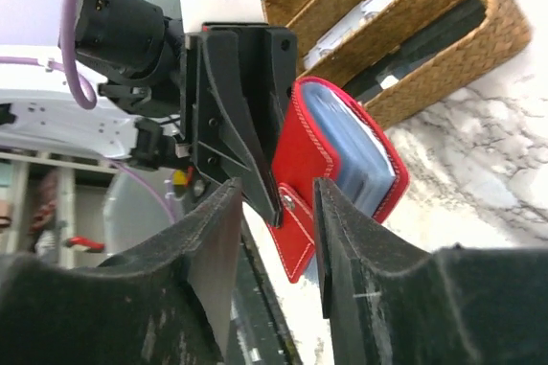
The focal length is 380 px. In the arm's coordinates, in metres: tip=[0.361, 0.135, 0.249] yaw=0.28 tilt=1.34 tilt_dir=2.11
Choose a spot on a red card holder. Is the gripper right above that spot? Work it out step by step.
Red card holder: pixel (305, 156)
Where the gripper would land: (510, 227)
Gap right in the image ≈ -0.011 m
Gap up in the image ≈ 0.020 m
Image right, in the arm's axes = (cos(yaw), sin(yaw)) = (cos(0.28), sin(0.28)) = (0.961, 0.276)
Image up, in the arm's axes = (-sin(yaw), cos(yaw)) = (-0.276, 0.961)
Move = gap right * image right + gap up * image up = -0.011 * (0.961, 0.276) + 0.020 * (-0.276, 0.961) = (-0.016, 0.016) m
Target = tip + move = (0.361, 0.135) + (-0.016, 0.016) = (0.345, 0.151) m
Distance to move = sqrt((-0.016)^2 + 0.016^2) = 0.023 m
Lined up (within 0.02 m)? 0.023 >= 0.02, so no
